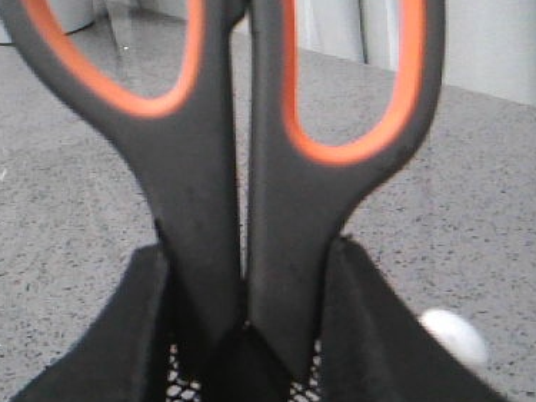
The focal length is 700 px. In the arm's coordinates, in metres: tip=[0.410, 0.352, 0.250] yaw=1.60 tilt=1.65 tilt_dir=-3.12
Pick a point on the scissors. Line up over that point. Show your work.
Scissors: at (312, 324)
Where the gripper would land: (254, 298)
Error right in the image: about 0.009 m
Error up in the image: about -0.012 m
Image right, in the arm's axes = (cos(yaw), sin(yaw)) = (cos(1.60), sin(1.60)) = (-0.029, 1.000)
Image up, in the arm's axes = (-sin(yaw), cos(yaw)) = (-1.000, -0.029)
Move = error right * image right + error up * image up = 0.009 * (-0.029, 1.000) + (-0.012) * (-1.000, -0.029) = (0.012, 0.009) m
Goal = tip + move = (0.410, 0.352) + (0.012, 0.009) = (0.422, 0.361) m
Length of the move = sqrt(0.012^2 + 0.009^2) = 0.015 m
Lined up to begin with (within 0.02 m)? 0.015 < 0.02, so yes
